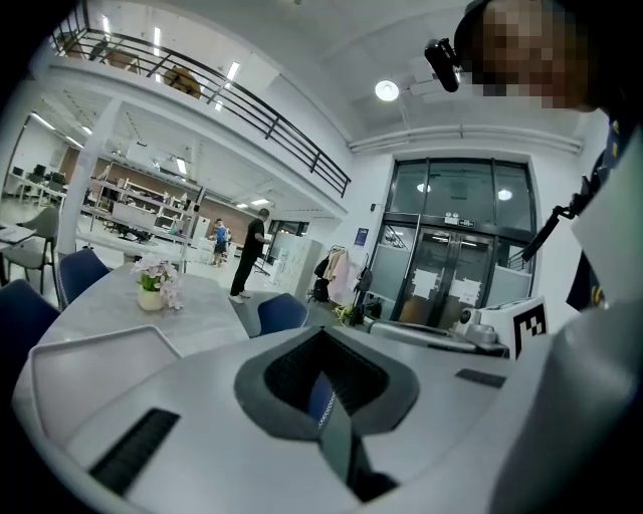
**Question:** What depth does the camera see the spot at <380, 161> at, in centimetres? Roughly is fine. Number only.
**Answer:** 400

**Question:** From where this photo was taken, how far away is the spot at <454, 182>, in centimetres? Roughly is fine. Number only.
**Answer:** 277

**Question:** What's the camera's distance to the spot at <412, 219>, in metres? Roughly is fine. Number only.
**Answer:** 3.35

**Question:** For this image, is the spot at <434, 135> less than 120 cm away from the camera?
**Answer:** no

